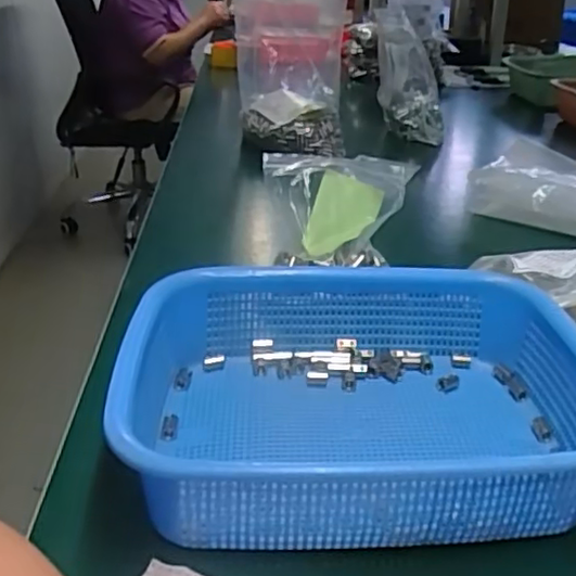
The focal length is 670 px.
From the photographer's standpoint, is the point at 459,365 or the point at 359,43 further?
the point at 359,43

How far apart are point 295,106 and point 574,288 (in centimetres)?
56.8

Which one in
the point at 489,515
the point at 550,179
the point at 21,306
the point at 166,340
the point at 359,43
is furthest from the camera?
the point at 21,306

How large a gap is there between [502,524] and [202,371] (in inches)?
9.04

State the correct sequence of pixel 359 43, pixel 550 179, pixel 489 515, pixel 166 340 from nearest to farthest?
pixel 489 515 → pixel 166 340 → pixel 550 179 → pixel 359 43

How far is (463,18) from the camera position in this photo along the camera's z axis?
2.10 m

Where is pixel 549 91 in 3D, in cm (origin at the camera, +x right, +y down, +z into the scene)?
(54.2, -40.7, 130.3)

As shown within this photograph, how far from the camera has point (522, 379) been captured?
484mm

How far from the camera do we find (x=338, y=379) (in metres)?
0.48

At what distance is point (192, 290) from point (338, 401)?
0.425 ft

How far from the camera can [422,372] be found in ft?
1.64

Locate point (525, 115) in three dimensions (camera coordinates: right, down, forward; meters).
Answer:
(0.506, -0.367, 1.346)

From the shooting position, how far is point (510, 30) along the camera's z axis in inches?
82.27

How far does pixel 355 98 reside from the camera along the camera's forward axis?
63.91 inches

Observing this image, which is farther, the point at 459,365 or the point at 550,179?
the point at 550,179

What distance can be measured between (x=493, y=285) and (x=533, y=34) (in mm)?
2020

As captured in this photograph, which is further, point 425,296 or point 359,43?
point 359,43

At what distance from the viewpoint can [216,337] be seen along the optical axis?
0.50m

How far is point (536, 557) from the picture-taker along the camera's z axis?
36.6 cm

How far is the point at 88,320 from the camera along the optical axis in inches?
98.50

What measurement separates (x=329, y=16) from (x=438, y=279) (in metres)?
2.29

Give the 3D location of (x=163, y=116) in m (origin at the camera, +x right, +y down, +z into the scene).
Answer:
(-0.435, -0.609, 2.321)

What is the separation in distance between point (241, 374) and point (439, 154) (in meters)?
0.72
